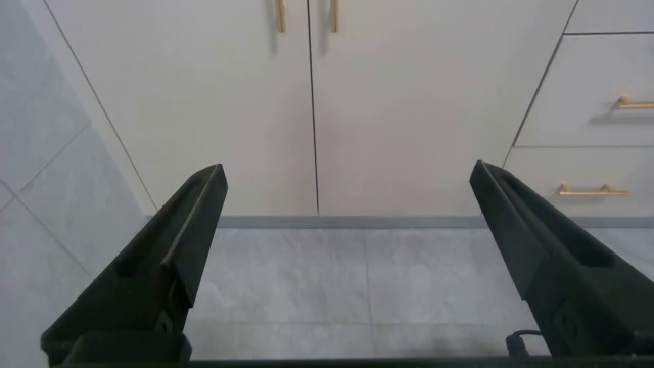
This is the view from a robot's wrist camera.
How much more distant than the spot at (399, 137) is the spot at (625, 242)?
Looks like 0.227 m.
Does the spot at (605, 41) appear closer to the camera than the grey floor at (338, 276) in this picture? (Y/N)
Y.
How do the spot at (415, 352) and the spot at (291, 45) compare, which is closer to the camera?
The spot at (291, 45) is nearer the lens.
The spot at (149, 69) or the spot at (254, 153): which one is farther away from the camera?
My answer is the spot at (254, 153).
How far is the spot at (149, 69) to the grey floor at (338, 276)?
Estimated: 0.576 m.
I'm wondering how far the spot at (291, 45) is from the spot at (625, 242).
About 0.967 m.
